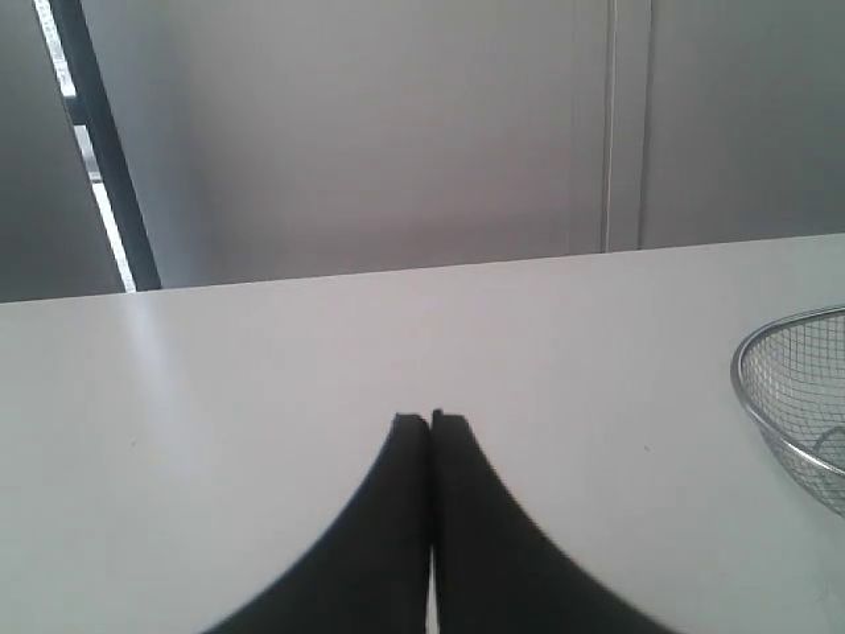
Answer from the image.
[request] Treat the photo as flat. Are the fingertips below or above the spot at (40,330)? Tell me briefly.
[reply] The fingertips appear below the spot at (40,330) in the photo.
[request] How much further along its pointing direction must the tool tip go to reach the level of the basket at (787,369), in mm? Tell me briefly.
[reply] Around 285 mm to go.
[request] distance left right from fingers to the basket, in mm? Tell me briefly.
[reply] 240 mm right, approximately.
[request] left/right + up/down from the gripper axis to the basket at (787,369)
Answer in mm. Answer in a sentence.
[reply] It's 240 mm right and 129 mm down.
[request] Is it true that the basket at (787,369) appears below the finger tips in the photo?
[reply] No.
